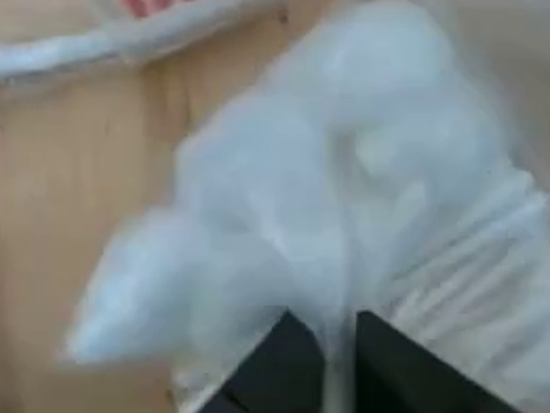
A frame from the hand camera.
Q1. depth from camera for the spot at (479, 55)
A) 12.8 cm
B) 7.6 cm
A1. A

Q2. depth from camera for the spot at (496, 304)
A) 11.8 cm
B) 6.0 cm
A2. A

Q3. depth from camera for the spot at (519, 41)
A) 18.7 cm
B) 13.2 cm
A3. B

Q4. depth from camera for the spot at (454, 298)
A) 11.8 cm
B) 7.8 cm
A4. A

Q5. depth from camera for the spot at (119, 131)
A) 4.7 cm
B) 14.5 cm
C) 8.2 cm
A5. B

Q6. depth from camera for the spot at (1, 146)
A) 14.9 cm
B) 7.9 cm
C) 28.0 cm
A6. A

